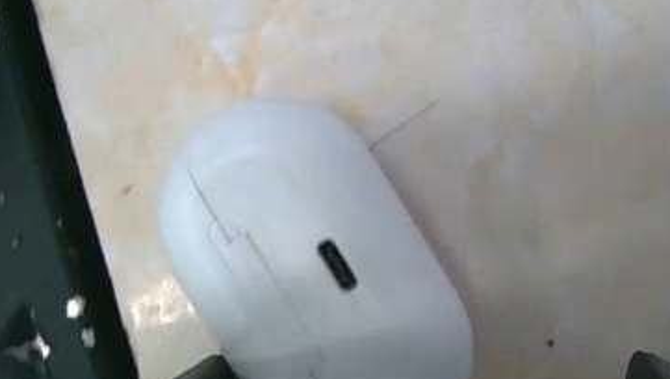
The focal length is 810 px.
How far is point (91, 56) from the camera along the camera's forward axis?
0.533ft

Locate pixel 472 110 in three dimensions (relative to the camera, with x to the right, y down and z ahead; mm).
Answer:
(26, -15, 150)

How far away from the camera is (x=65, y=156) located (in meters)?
0.163

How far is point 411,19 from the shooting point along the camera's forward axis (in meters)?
0.153

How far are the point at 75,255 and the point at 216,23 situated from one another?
51 millimetres

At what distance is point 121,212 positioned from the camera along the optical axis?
160 mm

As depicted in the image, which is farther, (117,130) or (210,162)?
(117,130)

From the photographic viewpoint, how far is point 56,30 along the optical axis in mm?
164

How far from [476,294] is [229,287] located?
1.82 inches

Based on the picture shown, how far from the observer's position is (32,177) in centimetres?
16.2

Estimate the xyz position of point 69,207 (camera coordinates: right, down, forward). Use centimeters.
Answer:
(-5.0, 0.4, 16.2)

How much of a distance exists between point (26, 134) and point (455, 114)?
0.265 feet

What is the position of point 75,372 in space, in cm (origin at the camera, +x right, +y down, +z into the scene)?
(-4.9, 3.5, 15.9)

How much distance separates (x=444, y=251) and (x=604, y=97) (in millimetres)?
41

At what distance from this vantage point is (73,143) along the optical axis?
16.2 centimetres

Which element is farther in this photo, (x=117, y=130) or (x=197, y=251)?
(x=117, y=130)

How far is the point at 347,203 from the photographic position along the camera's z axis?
132mm

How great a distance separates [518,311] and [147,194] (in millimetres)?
74

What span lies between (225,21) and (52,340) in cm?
6.9

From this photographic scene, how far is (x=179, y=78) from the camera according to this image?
160mm

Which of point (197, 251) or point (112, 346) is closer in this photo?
point (197, 251)
